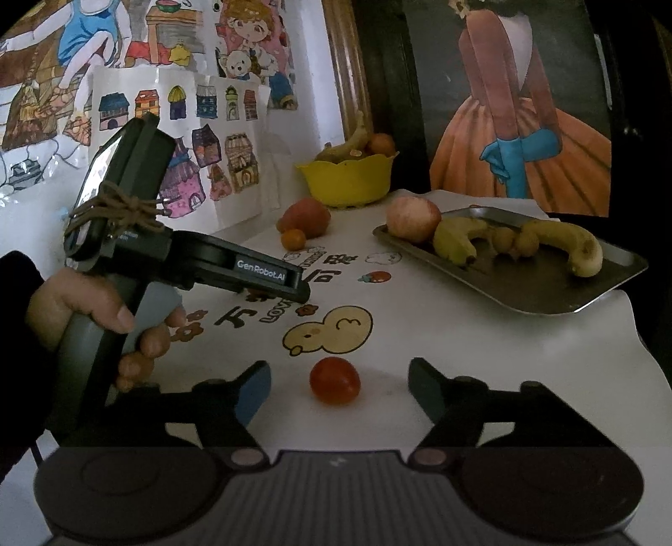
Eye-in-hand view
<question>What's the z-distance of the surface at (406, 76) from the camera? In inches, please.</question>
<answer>about 29.3 in</answer>
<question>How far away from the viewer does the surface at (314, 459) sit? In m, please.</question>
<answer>about 0.055 m</answer>
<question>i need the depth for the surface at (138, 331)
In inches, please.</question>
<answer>about 5.9 in</answer>
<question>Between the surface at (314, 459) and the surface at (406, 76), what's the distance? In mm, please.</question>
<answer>about 981 mm</answer>
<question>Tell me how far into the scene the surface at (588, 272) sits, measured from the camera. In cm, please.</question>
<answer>about 19.6 cm</answer>
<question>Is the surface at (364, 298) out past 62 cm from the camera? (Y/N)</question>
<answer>N</answer>
